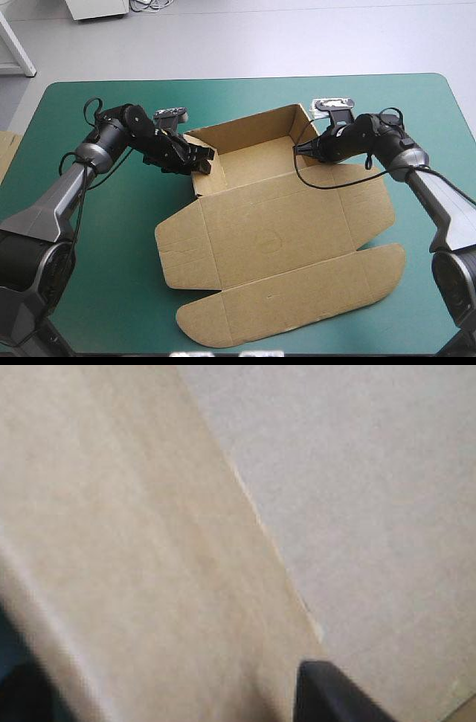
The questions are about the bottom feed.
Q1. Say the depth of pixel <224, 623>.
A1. 12.7 cm.

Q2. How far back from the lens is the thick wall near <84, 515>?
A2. 9.0 cm.

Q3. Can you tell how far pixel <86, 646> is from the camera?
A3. 7.7 cm.

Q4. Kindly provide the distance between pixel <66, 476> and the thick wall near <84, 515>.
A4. 0.6 cm.

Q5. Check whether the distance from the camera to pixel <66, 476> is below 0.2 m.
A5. Yes.

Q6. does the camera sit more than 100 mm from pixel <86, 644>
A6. No.

